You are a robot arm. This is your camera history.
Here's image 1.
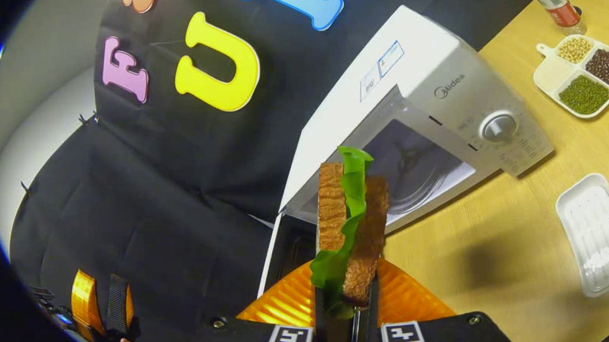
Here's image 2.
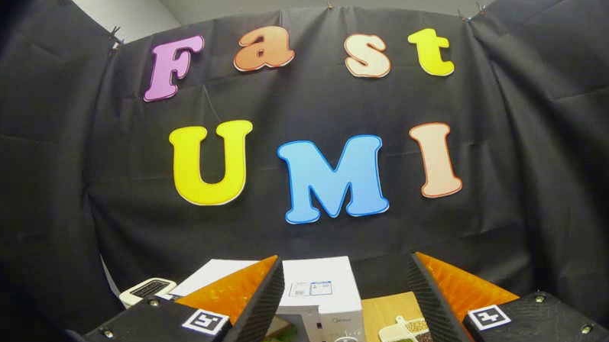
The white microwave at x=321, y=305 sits 15.7 in from the camera.
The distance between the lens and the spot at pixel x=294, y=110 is 31.8 in.
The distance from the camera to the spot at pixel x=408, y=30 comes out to 32.8 in.
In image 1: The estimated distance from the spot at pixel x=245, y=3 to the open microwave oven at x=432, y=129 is 22.3 in.
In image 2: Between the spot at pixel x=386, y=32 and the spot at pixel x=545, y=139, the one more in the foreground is the spot at pixel x=545, y=139.
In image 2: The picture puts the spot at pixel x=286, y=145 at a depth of 31.6 in.
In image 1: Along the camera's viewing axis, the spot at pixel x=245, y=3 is 18.4 in out.
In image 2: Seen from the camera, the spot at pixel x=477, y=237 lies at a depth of 28.7 in.
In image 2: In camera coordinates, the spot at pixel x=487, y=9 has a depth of 25.8 in.
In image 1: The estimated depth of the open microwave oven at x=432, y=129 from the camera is 9.8 in.
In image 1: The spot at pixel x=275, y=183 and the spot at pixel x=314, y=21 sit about 24.4 in from each other.
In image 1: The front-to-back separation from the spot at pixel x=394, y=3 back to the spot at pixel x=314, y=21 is 3.3 in.
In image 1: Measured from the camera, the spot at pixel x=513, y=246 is 9.1 in away.
